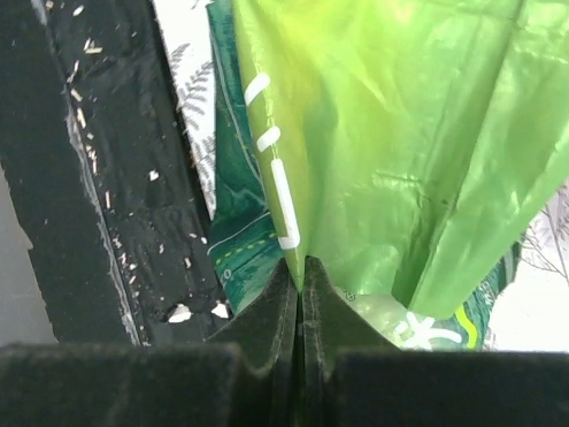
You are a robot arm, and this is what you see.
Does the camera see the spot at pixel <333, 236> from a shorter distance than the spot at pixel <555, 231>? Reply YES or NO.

YES

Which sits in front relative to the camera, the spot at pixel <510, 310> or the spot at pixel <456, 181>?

the spot at pixel <456, 181>

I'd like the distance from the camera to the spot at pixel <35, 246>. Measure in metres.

about 0.303 m

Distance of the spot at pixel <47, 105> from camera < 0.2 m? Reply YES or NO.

NO

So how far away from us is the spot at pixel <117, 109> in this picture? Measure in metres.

about 0.290 m

